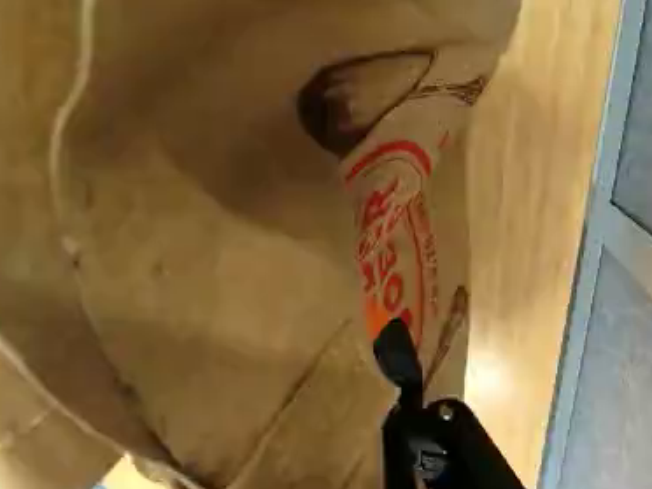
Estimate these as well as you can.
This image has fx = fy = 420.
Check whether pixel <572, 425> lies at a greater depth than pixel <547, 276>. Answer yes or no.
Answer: yes
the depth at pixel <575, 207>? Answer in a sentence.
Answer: The depth is 329 mm.
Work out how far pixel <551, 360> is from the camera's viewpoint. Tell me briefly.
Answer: 390 mm from the camera.
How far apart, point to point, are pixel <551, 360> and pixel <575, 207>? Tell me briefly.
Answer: 154 mm or so.
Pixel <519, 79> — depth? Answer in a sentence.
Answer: That's 300 mm.
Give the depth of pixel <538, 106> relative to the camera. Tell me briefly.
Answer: Roughly 305 mm from the viewpoint.
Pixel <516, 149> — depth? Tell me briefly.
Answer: 321 mm from the camera.
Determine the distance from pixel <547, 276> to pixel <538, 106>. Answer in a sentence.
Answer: I'd say 147 mm.
